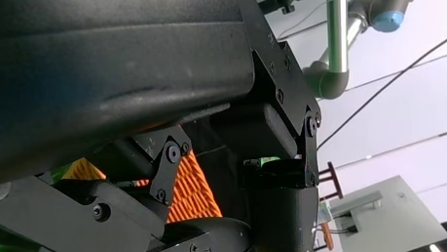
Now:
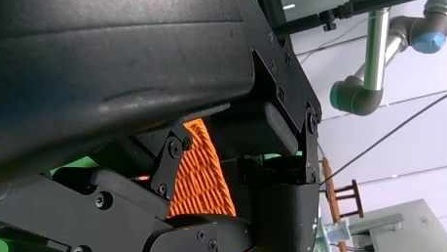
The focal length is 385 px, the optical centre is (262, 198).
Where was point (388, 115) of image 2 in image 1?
[355, 96]
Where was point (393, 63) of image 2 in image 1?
[356, 45]
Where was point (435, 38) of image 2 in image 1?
[394, 16]
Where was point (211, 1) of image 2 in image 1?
moved
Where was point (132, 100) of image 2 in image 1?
on the gripper
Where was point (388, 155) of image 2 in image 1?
[360, 137]
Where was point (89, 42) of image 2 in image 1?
on the gripper
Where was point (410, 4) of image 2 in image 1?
out of view
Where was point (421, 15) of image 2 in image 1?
out of view
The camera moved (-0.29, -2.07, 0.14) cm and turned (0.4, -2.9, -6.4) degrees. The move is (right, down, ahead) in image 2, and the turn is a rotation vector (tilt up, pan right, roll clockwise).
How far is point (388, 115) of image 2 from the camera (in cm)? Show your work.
Same point in image 1: (355, 96)
Lens distortion: small
With the camera's turn undone = (355, 96) rotated by (-0.4, 2.9, 6.4) degrees = (387, 110)
Parallax in y = 110 - 115 = -5 px, too small to triangulate
Estimated depth ≈ 198.2 cm
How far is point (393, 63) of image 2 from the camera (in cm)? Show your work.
Same point in image 1: (356, 45)
Lens distortion: small
With the camera's turn undone = (356, 45) rotated by (-0.4, 2.9, 6.4) degrees = (393, 58)
Parallax in y = 58 - 63 = -5 px, too small to triangulate
Estimated depth ≈ 185.8 cm
